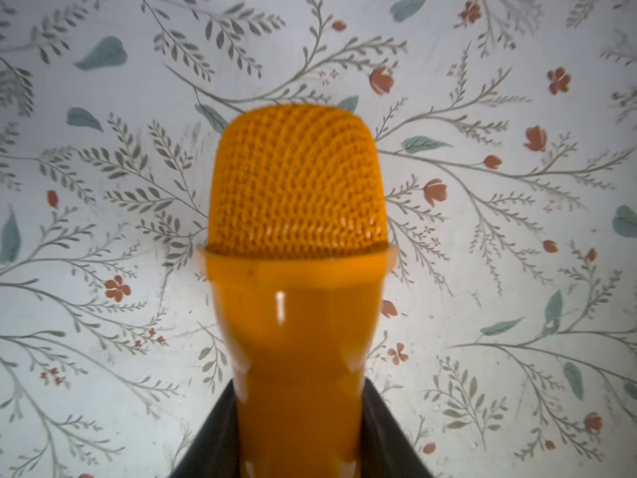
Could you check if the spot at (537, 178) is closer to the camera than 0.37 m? yes
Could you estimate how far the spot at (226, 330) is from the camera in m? approximately 0.067 m
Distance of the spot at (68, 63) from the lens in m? approximately 0.154 m
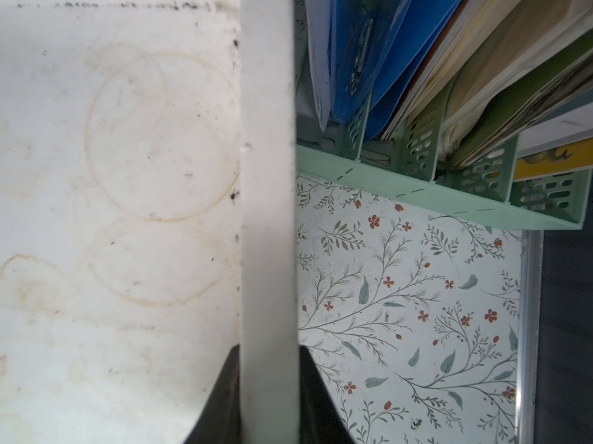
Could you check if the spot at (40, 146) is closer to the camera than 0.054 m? no
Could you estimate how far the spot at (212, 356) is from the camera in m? approximately 0.102 m
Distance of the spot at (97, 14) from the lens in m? approximately 0.106 m
